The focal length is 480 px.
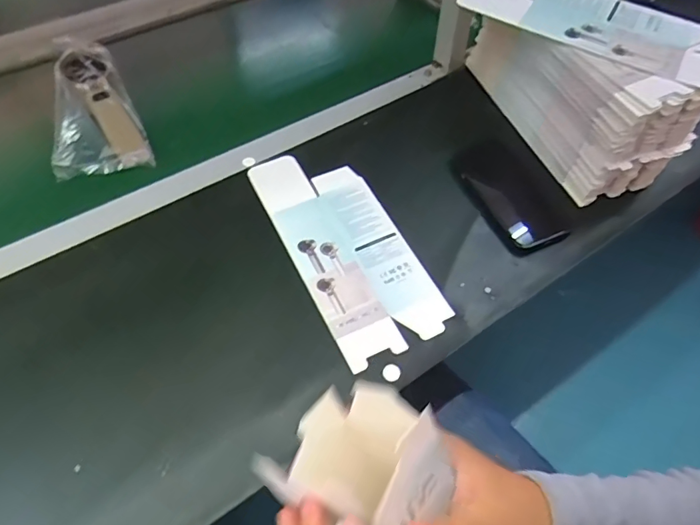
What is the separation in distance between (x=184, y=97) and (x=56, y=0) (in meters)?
0.341

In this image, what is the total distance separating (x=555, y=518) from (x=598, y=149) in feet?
1.167

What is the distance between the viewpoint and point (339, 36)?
1.045 meters

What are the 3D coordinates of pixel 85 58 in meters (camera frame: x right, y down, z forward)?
(-0.317, -0.244, 0.580)

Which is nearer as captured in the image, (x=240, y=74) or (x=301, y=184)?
(x=301, y=184)

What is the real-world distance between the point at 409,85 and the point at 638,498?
1.745 ft

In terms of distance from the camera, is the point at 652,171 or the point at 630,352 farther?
the point at 630,352

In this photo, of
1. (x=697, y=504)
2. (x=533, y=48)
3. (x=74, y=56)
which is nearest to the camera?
(x=697, y=504)

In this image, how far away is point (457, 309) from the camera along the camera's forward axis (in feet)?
1.552

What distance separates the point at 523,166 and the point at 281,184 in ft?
0.955

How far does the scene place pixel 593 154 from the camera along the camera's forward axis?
1.651 feet

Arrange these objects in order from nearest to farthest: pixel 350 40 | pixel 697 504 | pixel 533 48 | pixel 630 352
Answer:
pixel 697 504, pixel 533 48, pixel 350 40, pixel 630 352

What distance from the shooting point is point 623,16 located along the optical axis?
487mm

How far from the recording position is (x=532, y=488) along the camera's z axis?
315mm

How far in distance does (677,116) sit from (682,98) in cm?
1.8

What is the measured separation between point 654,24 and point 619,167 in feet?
0.488

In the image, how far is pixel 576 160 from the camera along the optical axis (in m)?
0.530

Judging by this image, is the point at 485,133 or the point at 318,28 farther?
the point at 318,28

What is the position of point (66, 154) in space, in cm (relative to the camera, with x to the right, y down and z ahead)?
(-32.5, -12.3, 55.5)

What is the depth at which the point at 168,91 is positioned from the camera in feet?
4.273

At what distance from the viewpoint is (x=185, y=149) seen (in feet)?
4.568

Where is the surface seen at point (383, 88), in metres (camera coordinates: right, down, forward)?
(0.045, -0.236, 0.656)

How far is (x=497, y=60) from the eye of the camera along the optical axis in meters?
0.590
